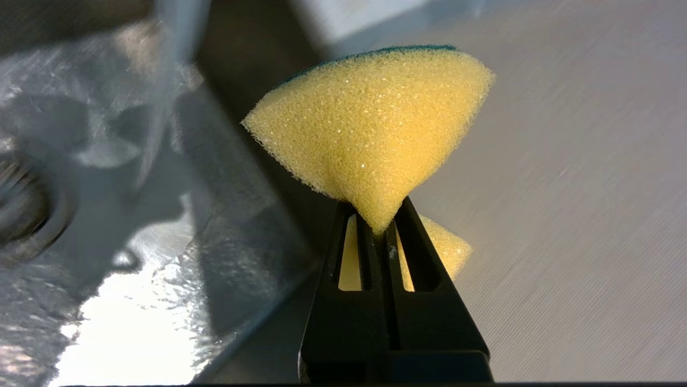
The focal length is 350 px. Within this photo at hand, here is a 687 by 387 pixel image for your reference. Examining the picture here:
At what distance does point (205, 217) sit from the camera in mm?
423

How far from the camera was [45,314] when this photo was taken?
1.067ft

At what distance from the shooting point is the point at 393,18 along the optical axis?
0.36 metres

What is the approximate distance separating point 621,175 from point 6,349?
2.111 feet

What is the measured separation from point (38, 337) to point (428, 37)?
0.50 metres

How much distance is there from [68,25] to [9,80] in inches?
2.94

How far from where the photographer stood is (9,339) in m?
0.31

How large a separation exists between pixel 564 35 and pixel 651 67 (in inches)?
3.31

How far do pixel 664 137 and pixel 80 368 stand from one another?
62.9 cm

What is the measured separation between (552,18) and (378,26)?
0.596ft

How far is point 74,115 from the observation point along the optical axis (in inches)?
13.80

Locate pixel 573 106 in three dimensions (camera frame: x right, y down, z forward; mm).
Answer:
(255, -105, 389)

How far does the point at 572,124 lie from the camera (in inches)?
15.70

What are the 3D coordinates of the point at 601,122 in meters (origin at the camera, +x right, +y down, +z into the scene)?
(0.281, -0.085, 0.382)

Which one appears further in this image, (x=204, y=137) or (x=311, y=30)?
(x=204, y=137)

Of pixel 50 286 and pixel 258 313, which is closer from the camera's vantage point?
pixel 50 286

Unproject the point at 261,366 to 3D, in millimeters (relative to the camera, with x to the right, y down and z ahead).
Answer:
(-96, 189, 394)

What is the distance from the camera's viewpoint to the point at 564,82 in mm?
381

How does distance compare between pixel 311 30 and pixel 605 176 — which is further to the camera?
pixel 605 176

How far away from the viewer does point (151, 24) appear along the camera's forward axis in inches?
15.66

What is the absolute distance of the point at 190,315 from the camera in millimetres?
399
